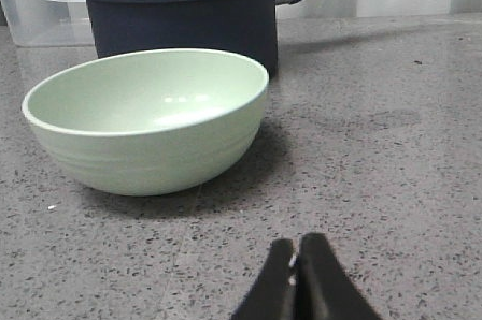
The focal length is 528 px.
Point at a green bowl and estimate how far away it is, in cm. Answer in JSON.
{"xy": [149, 118], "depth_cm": 36.0}
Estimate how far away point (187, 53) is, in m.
0.364
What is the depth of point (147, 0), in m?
0.388
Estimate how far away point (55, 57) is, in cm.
55.3
